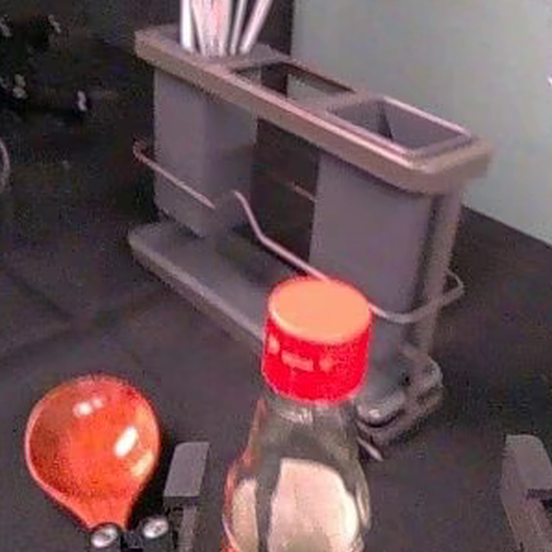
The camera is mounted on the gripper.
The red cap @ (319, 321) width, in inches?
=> 1.1 inches wide.
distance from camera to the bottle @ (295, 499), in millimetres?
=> The camera is 205 millimetres from the bottle @ (295, 499).
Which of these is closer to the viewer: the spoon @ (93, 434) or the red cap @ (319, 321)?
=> I'd say the red cap.
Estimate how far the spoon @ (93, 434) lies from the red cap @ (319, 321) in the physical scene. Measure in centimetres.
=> Roughly 21.7 centimetres.
